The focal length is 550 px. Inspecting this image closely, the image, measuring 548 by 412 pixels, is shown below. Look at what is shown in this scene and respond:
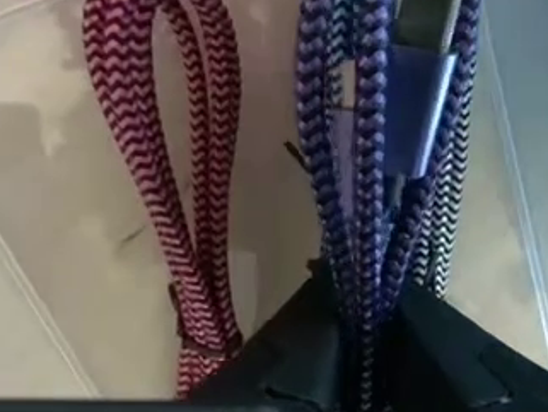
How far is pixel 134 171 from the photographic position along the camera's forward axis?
0.11 m

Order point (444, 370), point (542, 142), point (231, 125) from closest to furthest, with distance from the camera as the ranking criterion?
point (444, 370)
point (231, 125)
point (542, 142)

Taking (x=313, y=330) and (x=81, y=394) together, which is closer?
(x=313, y=330)

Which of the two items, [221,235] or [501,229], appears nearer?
[221,235]

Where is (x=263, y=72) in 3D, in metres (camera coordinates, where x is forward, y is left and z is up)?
(0.118, 0.002, 0.028)

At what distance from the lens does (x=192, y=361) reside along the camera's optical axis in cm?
12.7

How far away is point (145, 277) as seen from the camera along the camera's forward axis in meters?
0.12

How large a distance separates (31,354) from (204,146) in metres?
0.06

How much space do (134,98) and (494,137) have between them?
87 mm

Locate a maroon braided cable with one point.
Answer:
(180, 139)

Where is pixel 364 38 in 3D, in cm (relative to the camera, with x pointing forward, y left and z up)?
(7.7, -1.3, 2.4)

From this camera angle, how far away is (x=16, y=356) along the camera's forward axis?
12.3 cm

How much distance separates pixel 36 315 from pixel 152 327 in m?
0.03

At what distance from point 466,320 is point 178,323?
70mm

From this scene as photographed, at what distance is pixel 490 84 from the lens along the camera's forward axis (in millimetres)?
132

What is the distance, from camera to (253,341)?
0.242ft

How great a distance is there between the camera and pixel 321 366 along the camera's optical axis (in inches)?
2.63

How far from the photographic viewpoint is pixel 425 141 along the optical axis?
0.267 ft
